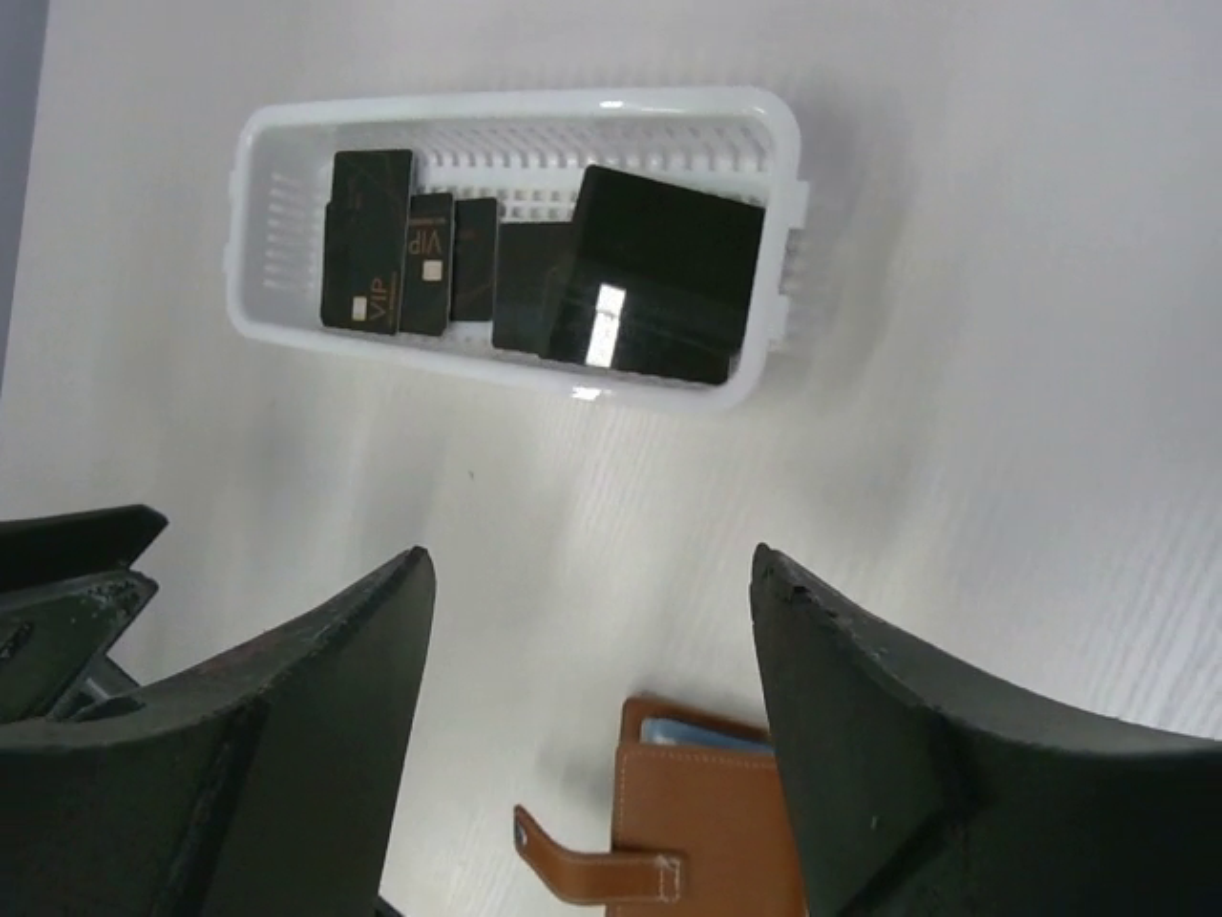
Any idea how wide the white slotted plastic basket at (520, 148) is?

Around 10.9 cm across.

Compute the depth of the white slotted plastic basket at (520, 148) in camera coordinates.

The white slotted plastic basket at (520, 148) sits about 31.1 cm away.

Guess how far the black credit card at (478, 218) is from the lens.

I'd say 32.8 cm.

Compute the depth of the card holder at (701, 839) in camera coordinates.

The camera is 27.3 cm from the card holder at (701, 839).

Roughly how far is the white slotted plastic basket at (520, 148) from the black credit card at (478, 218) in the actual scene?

Just about 3.6 cm.

